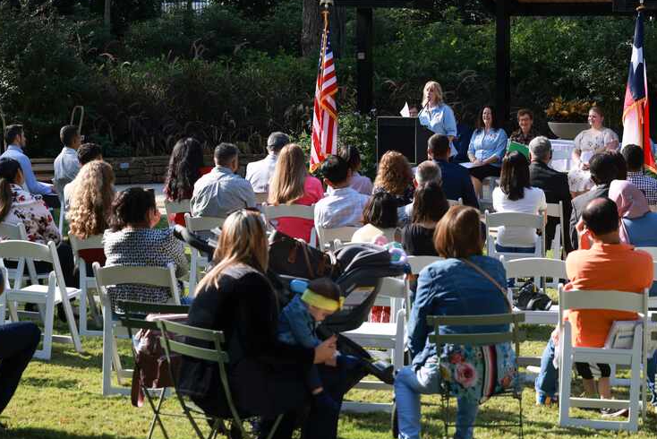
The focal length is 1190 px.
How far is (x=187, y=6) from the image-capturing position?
97.6ft

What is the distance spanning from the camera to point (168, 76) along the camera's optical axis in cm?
2152

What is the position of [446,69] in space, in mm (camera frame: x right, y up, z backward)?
(2299, 2929, -23221)

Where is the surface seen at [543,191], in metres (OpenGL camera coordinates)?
(2.08, 0.27, -11.52)

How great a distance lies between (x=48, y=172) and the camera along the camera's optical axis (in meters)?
18.9

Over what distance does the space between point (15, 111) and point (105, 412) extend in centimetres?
1346

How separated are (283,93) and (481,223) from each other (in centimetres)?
1570

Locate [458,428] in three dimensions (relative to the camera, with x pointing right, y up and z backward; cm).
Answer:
(68, -109, -623)

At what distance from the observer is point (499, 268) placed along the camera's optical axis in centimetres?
623

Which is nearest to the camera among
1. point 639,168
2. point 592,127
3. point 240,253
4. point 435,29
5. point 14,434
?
point 240,253

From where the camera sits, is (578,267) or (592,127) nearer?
(578,267)

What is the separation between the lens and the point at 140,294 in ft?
24.6

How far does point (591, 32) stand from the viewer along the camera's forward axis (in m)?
23.4

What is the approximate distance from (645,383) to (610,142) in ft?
26.0

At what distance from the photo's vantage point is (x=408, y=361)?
290 inches

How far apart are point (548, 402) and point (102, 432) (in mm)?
2698

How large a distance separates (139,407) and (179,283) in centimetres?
151

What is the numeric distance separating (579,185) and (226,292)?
747 cm

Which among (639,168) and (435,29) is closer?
(639,168)

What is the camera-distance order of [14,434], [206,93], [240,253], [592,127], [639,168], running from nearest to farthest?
[240,253] < [14,434] < [639,168] < [592,127] < [206,93]

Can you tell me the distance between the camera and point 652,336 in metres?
6.10

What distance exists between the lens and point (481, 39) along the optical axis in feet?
80.2
